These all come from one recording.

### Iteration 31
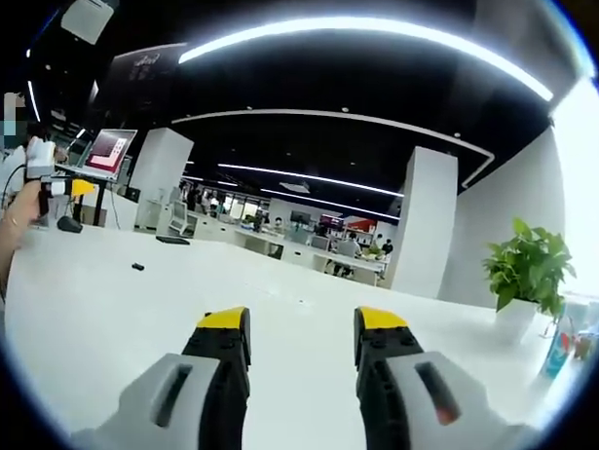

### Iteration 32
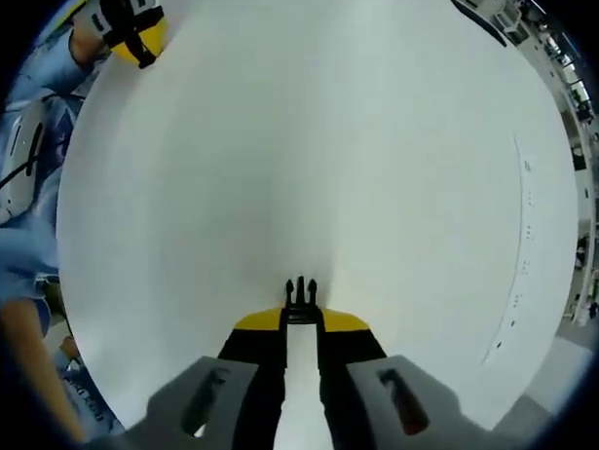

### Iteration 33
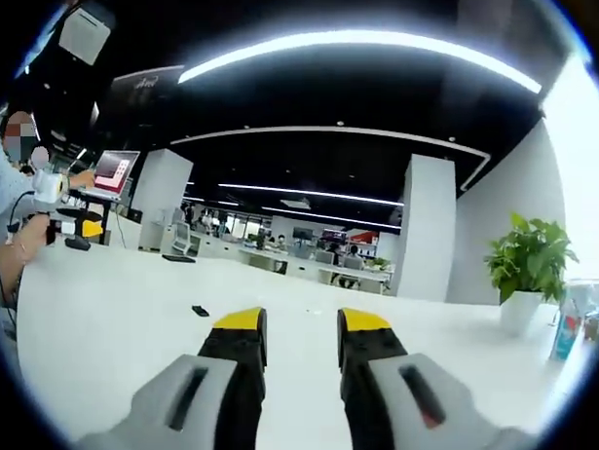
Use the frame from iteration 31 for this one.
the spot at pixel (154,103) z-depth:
282cm
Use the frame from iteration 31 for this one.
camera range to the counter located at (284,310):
41cm
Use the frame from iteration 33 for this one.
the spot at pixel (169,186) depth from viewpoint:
402cm
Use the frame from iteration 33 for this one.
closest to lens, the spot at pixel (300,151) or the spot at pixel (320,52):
the spot at pixel (320,52)
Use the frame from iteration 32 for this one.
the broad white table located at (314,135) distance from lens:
12cm
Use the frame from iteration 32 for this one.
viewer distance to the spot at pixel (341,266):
12cm
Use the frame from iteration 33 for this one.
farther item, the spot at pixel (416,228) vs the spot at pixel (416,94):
the spot at pixel (416,228)
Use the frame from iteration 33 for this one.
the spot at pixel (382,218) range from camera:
417cm
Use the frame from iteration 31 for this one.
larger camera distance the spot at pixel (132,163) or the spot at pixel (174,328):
the spot at pixel (132,163)
